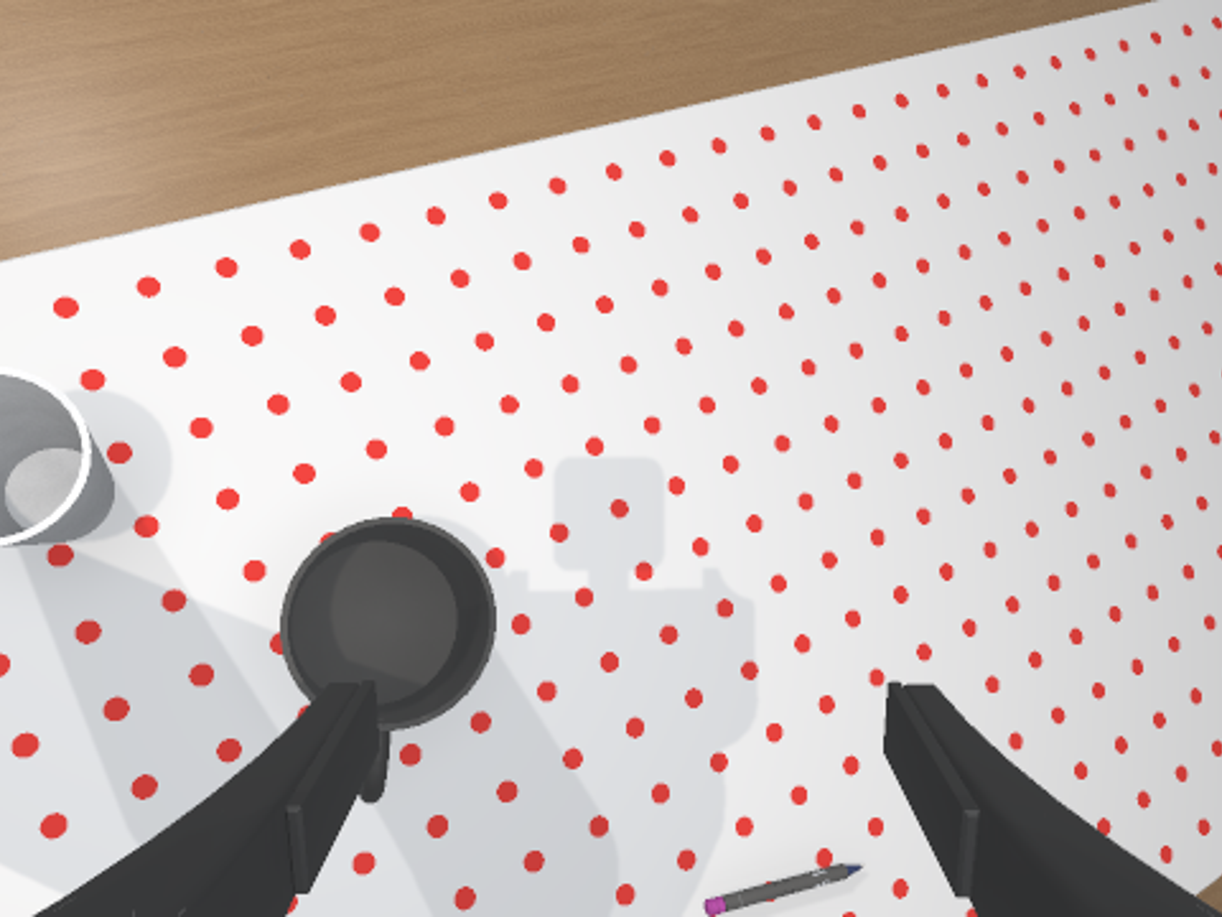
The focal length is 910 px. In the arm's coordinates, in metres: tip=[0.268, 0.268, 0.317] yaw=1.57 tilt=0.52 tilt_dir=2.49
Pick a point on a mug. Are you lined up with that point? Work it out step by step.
Mug: at (390, 622)
Going straight down, the gripper lands at: (392, 646)
Offset right in the picture ≈ -0.001 m
Offset up in the picture ≈ 0.013 m
Picture right, in the arm's axes = (cos(yaw), sin(yaw)) = (cos(1.57), sin(1.57)) = (0.001, 1.000)
Picture up, in the arm's axes = (-sin(yaw), cos(yaw)) = (-1.000, 0.001)
Move = offset right · picture right + offset up · picture up = -0.001 · (0.001, 1.000) + 0.013 · (-1.000, 0.001) = (-0.013, -0.001) m
Target = tip + move = (0.268, 0.268) + (-0.013, -0.001) = (0.255, 0.267) m
Length of the move = √((-0.013)² + (-0.001)²) = 0.013 m
Lined up (within 0.02 m)? 0.013 < 0.02, so yes
